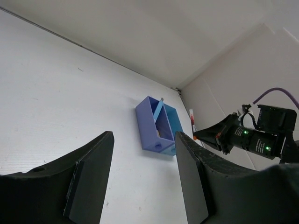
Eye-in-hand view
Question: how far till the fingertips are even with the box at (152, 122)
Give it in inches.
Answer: 9.9 in

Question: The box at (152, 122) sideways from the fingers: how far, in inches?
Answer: 0.4 in right

